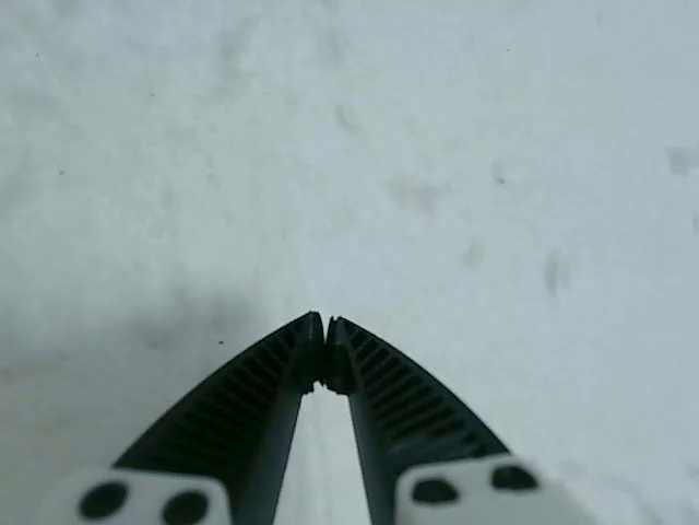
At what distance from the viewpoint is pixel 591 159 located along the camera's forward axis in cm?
17.6

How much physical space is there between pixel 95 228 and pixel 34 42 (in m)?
0.05

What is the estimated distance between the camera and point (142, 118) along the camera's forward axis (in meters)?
0.13

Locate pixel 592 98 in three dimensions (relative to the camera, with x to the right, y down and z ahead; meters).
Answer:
(0.090, -0.056, 0.181)

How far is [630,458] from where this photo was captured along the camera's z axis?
16.3 centimetres

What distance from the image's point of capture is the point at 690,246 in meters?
0.18

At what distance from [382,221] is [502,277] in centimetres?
4.4

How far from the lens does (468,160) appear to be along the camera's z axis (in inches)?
6.30

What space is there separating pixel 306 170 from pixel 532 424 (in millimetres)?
103

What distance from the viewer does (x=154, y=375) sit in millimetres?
122

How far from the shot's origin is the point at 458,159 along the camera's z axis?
0.16 meters

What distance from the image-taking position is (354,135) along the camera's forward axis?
0.487 feet

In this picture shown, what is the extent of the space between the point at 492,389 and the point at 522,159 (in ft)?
0.25

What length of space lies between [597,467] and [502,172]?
9.9cm

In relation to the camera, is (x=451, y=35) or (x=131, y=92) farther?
(x=451, y=35)

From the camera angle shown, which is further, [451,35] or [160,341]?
[451,35]

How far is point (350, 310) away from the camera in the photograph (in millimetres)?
140

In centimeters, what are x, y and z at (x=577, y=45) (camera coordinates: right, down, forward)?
(8.6, -7.7, 18.2)

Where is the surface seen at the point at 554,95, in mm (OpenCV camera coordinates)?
(74, -56, 175)

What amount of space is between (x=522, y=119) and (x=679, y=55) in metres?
0.09

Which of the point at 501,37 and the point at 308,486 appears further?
the point at 501,37
